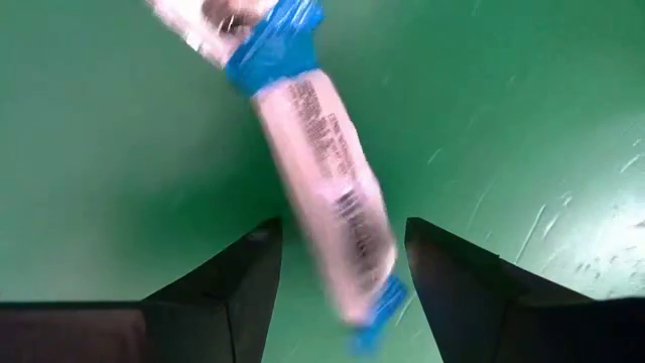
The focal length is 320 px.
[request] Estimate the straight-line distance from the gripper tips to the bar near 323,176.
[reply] The bar near 323,176 is 2.8 centimetres away.
